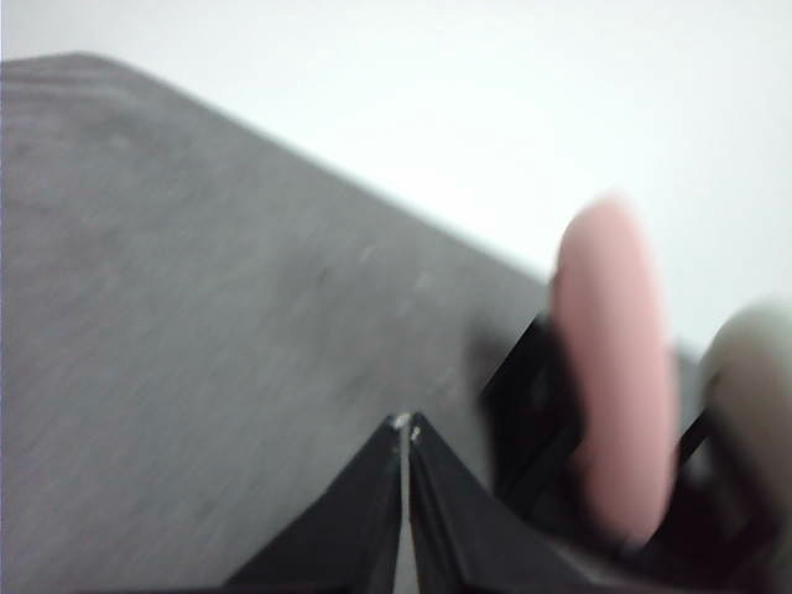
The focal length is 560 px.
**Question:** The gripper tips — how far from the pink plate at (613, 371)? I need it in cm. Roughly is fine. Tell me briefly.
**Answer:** 20cm.

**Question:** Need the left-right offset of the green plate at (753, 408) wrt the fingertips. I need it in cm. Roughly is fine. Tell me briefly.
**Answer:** For the green plate at (753, 408): 22cm to the right.

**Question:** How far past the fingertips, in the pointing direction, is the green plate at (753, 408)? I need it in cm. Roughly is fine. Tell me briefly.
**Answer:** About 20cm, forward only.

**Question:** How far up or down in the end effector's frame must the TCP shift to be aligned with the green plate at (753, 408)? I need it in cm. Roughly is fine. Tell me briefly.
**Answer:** Move the gripper 12cm down.

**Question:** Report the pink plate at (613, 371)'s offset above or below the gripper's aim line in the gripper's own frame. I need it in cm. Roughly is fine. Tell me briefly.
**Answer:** You'd move 7cm down.

